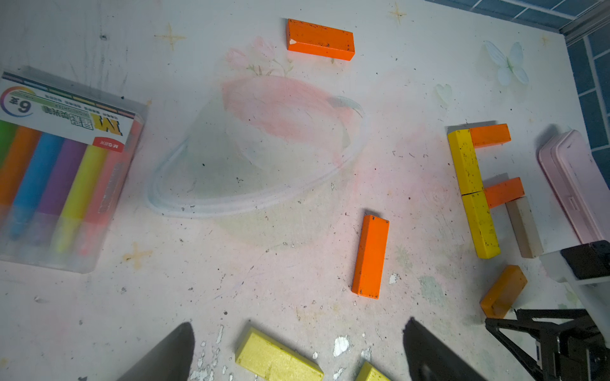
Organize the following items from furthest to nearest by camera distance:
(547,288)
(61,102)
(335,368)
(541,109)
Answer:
(541,109) → (547,288) → (335,368) → (61,102)

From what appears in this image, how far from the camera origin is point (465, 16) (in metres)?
0.37

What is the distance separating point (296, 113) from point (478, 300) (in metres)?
0.35

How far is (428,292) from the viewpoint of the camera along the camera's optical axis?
0.930 ft

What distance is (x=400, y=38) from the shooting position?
325mm

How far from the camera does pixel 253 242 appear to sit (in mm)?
231

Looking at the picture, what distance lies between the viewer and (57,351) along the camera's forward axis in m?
0.18

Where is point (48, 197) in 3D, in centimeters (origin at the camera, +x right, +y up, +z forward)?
(-20.8, 0.4, 17.7)

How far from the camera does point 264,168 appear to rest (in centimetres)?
24.4

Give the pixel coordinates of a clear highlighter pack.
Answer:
(63, 171)

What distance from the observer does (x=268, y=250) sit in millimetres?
234

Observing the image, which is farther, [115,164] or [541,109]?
[541,109]

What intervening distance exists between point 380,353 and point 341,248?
0.13 meters

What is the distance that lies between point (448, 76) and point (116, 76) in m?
0.45

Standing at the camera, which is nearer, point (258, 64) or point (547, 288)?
point (258, 64)

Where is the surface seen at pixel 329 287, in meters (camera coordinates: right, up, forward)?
(0.035, -0.094, 0.247)

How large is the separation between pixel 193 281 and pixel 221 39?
0.25m

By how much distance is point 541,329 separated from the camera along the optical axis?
233 millimetres
